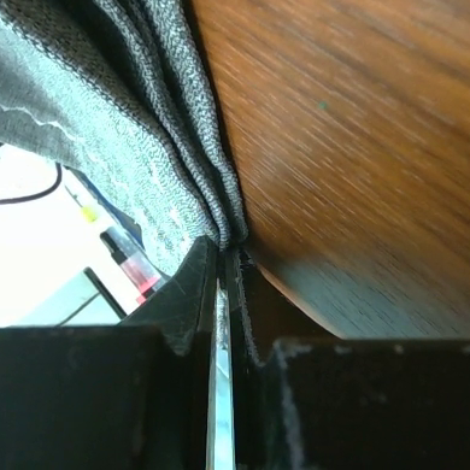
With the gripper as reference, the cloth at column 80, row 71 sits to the left.
